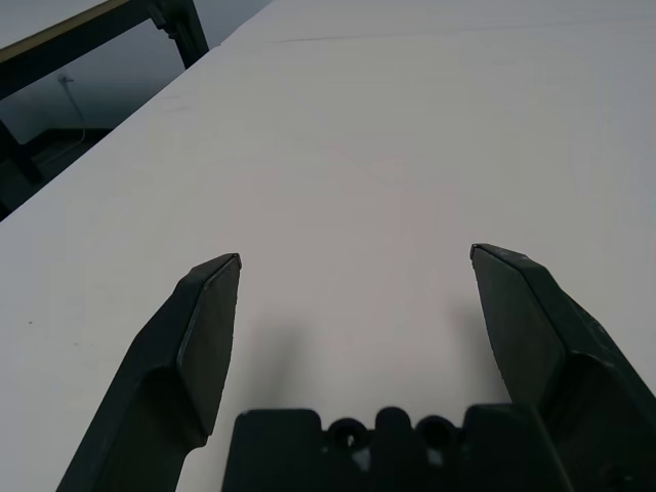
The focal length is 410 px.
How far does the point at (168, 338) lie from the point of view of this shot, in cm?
8.2 cm
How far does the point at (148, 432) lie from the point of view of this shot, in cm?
7.4 cm
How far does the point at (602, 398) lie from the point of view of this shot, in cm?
7.1 cm
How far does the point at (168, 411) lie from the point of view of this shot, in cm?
8.1 cm
